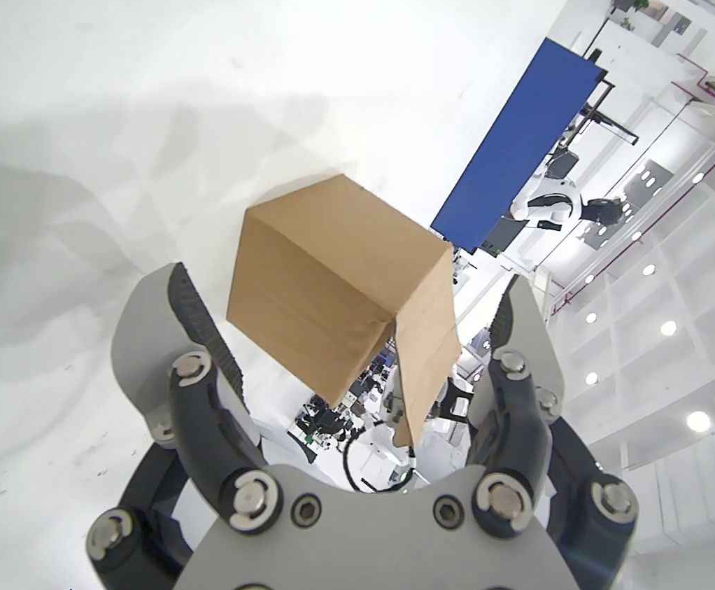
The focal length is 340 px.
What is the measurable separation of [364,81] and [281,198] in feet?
0.23

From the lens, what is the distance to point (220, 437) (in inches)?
2.74

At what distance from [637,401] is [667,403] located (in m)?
0.46

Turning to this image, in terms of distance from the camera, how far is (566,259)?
22.504ft

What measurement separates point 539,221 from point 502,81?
2131 mm

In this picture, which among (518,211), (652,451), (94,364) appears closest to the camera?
(94,364)

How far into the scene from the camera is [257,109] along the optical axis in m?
0.11

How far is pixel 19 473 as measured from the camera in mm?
129

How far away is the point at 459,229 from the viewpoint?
3.641 feet

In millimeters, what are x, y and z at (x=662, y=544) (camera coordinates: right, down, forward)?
(3938, 3259, 3893)

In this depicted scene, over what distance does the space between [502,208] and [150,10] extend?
1.09 meters

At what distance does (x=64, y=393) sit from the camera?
0.408 ft

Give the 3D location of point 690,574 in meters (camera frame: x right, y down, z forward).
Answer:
(4.043, 3.438, 3.509)

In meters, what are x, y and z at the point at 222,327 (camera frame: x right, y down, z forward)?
(-0.079, 0.019, 0.202)

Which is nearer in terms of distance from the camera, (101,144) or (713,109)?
(101,144)

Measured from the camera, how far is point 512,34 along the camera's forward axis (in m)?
0.31

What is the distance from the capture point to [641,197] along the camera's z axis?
6.02 m

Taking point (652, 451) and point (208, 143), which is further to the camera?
point (652, 451)

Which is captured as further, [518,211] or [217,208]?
[518,211]

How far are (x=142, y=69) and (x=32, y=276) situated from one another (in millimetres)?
60

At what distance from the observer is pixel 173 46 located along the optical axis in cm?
7.6

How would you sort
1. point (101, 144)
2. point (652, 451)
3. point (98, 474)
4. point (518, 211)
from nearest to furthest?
point (101, 144) → point (98, 474) → point (518, 211) → point (652, 451)

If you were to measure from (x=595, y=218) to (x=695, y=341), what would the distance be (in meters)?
4.33
